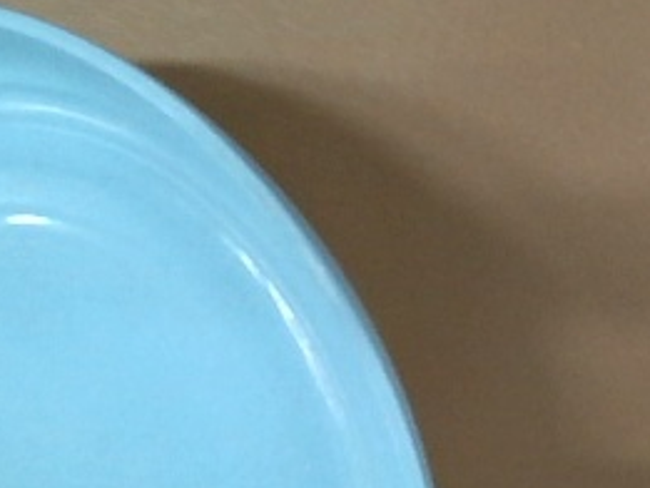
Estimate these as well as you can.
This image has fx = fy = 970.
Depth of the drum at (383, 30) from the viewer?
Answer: Not in this picture
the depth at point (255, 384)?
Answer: 0.179 m
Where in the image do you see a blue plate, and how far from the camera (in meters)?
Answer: (33, 409), 0.198 m
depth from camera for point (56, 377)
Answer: 0.195 m
